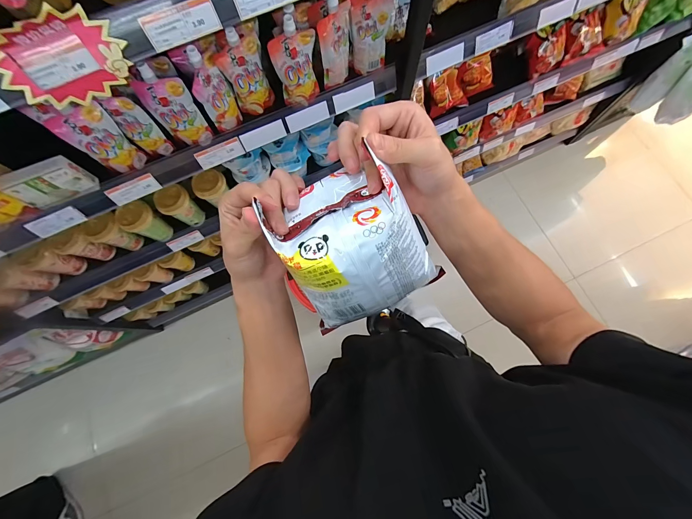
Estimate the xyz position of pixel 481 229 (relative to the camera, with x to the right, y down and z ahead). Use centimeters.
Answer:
(14.4, -3.1, 31.8)

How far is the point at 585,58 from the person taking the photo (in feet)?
3.091

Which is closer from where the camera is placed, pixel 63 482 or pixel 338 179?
pixel 338 179

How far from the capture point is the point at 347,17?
54.7cm

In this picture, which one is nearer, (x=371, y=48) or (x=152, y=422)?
(x=371, y=48)

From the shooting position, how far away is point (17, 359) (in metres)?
1.075

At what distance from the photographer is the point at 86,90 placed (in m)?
0.407

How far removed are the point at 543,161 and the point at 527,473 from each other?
1.968 m

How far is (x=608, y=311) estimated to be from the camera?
5.147ft

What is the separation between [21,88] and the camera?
14.65 inches

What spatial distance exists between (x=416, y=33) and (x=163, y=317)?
140.4 centimetres

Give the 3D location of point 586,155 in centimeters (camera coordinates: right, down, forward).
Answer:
(129.1, -55.8, 160.7)

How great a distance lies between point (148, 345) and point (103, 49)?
146.7 centimetres

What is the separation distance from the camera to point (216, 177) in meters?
0.750

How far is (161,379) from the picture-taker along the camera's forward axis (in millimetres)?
1538

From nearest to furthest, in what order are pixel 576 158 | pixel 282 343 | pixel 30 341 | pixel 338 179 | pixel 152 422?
1. pixel 338 179
2. pixel 282 343
3. pixel 30 341
4. pixel 152 422
5. pixel 576 158

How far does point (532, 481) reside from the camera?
0.559 feet

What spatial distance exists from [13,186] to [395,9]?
2.536 feet

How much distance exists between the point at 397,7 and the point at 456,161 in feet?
2.281

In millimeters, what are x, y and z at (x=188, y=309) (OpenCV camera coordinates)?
(-744, 234, 1409)

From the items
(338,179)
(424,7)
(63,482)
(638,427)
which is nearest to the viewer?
(638,427)

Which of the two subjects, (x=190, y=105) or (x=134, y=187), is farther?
(x=134, y=187)

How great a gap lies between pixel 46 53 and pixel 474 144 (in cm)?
119.2
